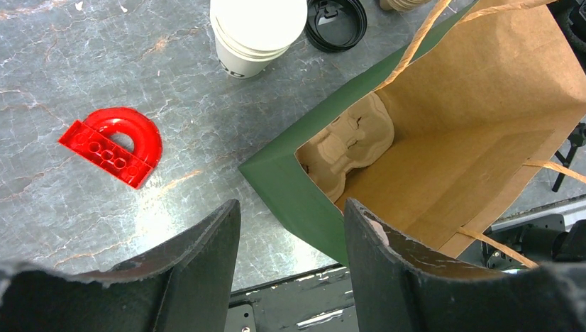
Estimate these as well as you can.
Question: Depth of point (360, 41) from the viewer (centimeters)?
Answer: About 47.1 cm

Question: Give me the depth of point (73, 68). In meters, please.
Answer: About 0.360 m

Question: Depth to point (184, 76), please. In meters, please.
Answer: About 0.396 m

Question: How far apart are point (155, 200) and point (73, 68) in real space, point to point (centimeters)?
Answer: About 18.2 cm

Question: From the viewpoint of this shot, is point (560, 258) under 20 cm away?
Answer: No

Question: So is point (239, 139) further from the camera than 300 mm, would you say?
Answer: Yes

